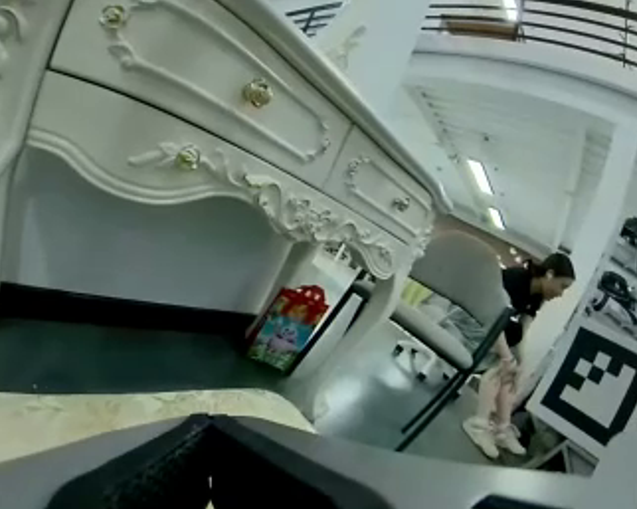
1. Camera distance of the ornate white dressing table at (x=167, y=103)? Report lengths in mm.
240
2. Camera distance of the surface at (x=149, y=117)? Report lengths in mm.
235
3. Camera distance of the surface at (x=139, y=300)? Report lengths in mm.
764
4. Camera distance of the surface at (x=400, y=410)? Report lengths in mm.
1341
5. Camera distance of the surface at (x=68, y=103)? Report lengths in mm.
185
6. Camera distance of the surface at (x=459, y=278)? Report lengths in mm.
1210
